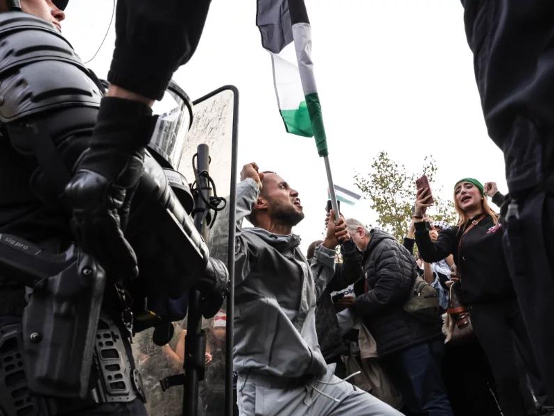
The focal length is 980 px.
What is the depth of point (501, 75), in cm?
155.4
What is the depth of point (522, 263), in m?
1.525
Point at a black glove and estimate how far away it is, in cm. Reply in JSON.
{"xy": [109, 183], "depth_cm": 170.7}
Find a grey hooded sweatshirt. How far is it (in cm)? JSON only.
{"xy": [272, 295], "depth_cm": 313.4}
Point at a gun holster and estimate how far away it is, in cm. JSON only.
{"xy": [53, 312], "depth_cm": 171.4}
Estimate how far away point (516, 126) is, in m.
1.543
